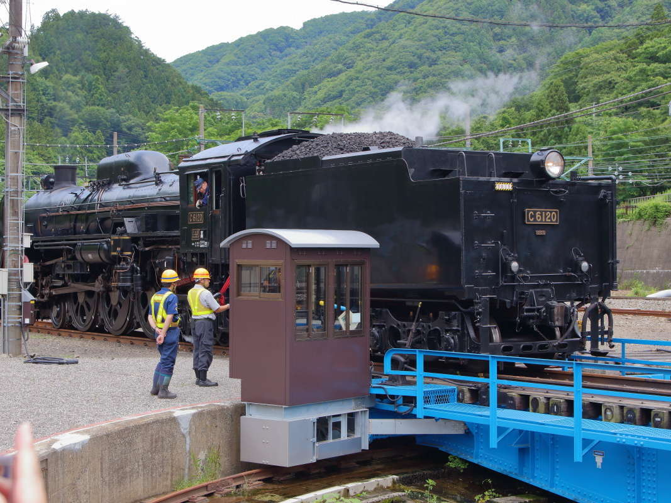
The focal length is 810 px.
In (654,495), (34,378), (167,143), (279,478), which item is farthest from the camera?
(167,143)

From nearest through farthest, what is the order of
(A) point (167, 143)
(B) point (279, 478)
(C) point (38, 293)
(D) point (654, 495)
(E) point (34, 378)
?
(D) point (654, 495)
(B) point (279, 478)
(E) point (34, 378)
(C) point (38, 293)
(A) point (167, 143)

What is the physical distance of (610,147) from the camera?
1918 inches

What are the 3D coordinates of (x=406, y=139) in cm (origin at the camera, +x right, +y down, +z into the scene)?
(103, -163, 1175)

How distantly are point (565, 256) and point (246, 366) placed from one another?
435 centimetres

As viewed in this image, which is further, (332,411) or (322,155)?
(322,155)

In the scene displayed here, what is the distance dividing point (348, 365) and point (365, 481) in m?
1.25

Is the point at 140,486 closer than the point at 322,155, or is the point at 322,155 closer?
the point at 140,486

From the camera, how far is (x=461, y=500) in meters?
8.42

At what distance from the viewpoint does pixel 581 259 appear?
10260mm

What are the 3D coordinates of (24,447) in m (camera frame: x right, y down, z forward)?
(-0.53, 0.34, 1.39)

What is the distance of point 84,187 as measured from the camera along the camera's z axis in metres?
19.8

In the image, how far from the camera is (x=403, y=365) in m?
9.44

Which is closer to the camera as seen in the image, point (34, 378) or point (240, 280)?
point (240, 280)

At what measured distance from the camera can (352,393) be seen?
29.0ft

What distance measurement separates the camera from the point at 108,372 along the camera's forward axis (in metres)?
11.5

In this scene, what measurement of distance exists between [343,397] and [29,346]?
9.52m

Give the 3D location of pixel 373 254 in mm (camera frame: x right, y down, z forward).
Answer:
(494, 45, 10421)

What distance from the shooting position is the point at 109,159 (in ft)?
64.2

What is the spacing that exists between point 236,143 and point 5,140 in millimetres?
4038

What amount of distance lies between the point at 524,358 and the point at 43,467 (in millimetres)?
4749

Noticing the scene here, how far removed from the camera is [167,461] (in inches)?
316

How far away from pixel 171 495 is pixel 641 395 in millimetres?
4435
